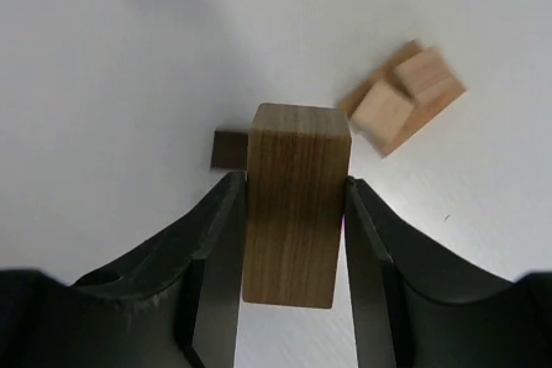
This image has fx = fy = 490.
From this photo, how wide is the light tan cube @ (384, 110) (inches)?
1.2

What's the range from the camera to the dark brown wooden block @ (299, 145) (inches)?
5.4

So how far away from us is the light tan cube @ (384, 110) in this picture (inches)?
12.2

